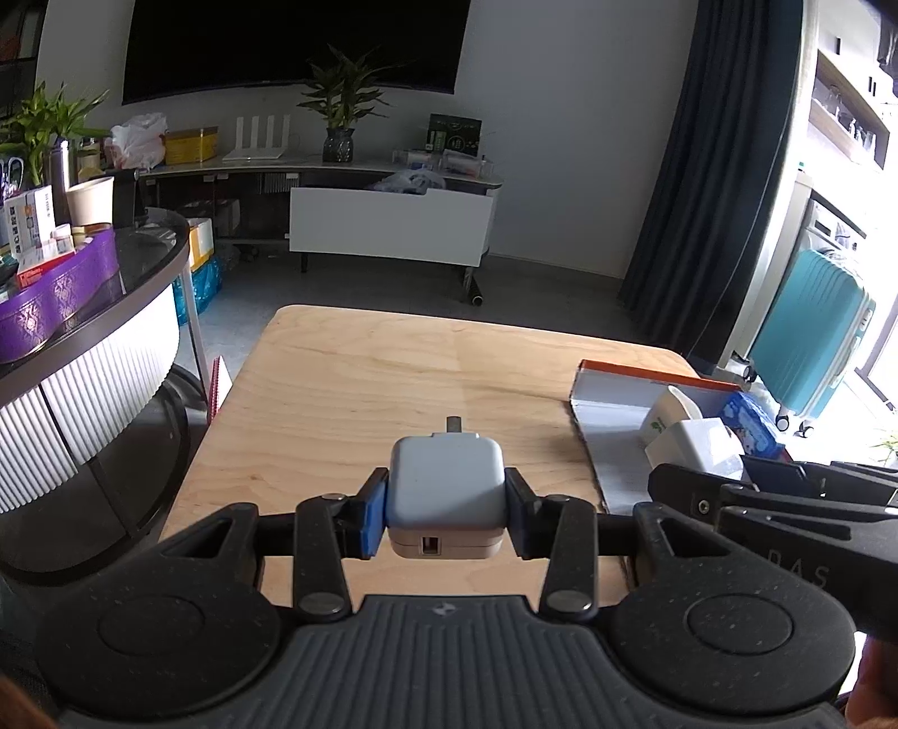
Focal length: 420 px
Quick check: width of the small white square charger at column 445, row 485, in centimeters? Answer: I'd put it at 3.6 centimeters.
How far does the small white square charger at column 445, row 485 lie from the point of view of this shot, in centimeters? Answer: The camera is 12.9 centimeters from the small white square charger at column 445, row 485.
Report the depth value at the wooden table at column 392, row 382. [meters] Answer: I'd say 0.362 meters.
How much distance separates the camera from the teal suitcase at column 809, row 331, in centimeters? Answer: Around 93.5 centimeters.
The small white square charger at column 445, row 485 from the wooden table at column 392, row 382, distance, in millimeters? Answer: Somewhere around 241 millimeters.
